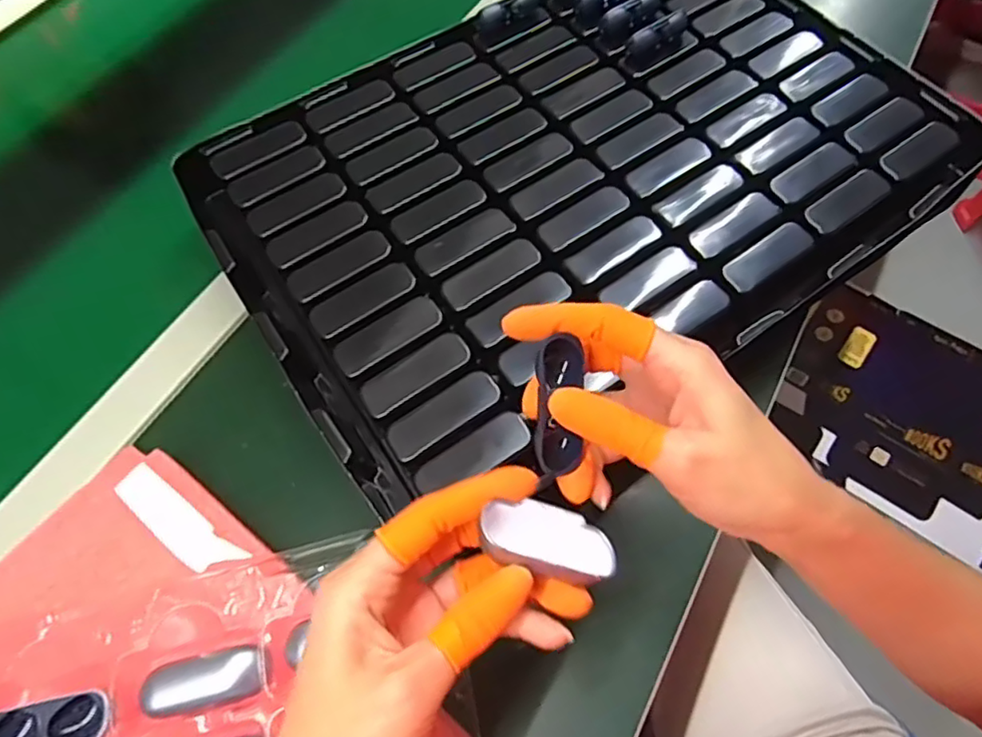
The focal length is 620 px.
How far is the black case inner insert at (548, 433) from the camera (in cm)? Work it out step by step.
Endpoints: (561, 334), (558, 477)
Physical size ≈ 5.9 cm
Size in the image = √((561 − 558)² + (477 − 334)²) = 143 px
Depth = focal length × physical size ÷ size in the image = 620 × 5.9 ÷ 143 = 25.6 cm
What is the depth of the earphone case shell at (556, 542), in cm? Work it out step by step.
Endpoints: (479, 518), (616, 563)
Physical size ≈ 5.7 cm
Size in the image = √((616 − 479)² + (563 − 518)²) = 144 px
Depth = focal length × physical size ÷ size in the image = 620 × 5.7 ÷ 144 = 24.5 cm
